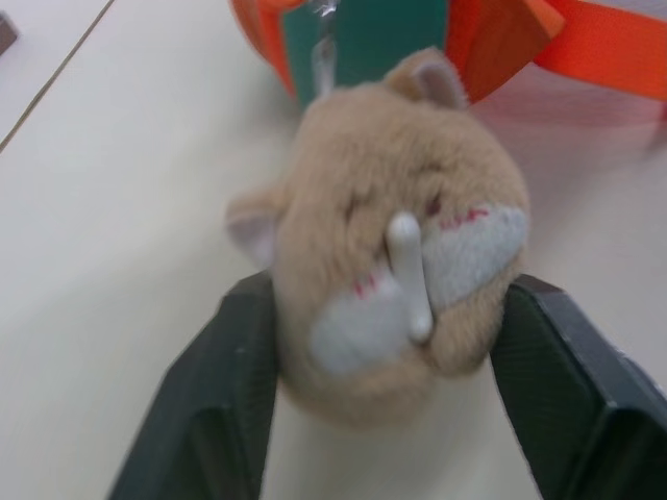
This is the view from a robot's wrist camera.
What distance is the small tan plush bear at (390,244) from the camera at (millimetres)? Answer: 78 mm
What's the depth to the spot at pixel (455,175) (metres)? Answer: 0.083 m
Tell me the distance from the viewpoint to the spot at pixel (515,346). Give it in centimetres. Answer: 7.8 cm
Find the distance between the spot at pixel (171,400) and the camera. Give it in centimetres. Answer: 6.2 cm
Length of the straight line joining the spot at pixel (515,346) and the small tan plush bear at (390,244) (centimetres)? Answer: 3.1 cm
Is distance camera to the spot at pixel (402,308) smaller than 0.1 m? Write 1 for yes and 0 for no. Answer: 1
